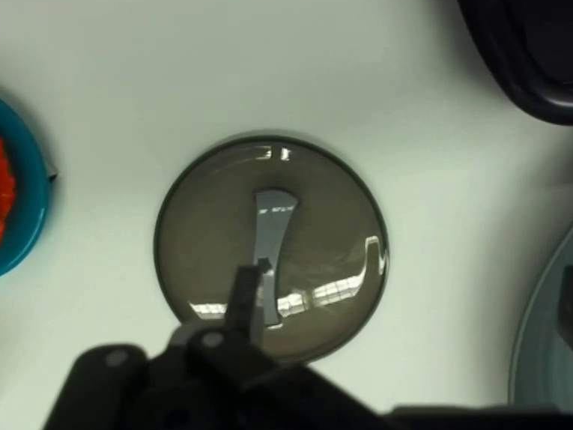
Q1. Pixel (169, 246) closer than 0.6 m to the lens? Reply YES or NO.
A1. YES

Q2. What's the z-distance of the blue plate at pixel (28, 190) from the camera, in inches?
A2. 10.3 in

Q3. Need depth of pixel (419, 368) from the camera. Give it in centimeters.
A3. 26.8 cm

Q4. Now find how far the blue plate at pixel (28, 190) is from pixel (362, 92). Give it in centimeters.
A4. 16.2 cm

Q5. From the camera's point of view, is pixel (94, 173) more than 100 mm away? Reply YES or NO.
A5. YES

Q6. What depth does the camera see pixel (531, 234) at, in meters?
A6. 0.251 m

